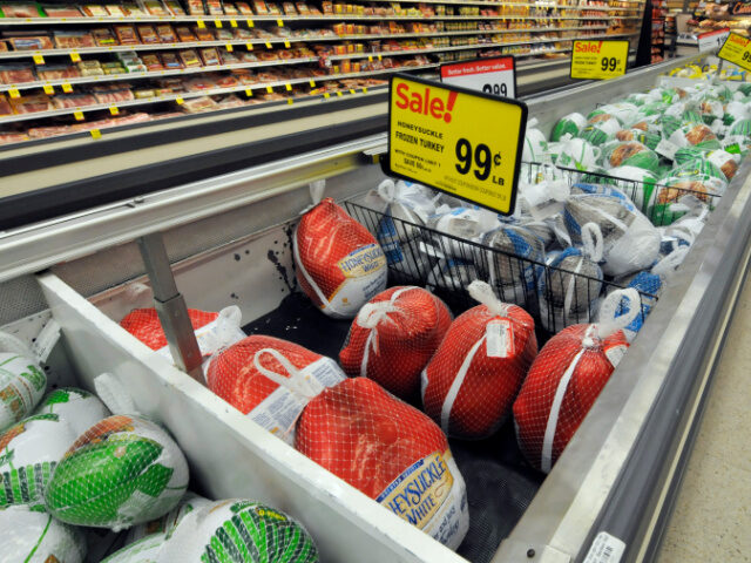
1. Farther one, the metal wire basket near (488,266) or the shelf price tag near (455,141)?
metal wire basket
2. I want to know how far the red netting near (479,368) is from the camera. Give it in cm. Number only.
126.7
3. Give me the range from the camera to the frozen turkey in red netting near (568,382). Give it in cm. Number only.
116.7
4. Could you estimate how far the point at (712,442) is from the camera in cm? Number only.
127.5
